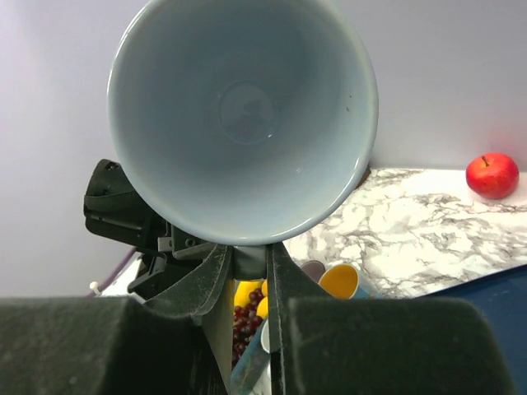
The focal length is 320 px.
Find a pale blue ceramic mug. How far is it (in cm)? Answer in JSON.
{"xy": [244, 102], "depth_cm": 14.8}
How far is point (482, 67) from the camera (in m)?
0.474
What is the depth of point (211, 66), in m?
0.132
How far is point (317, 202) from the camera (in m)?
0.116
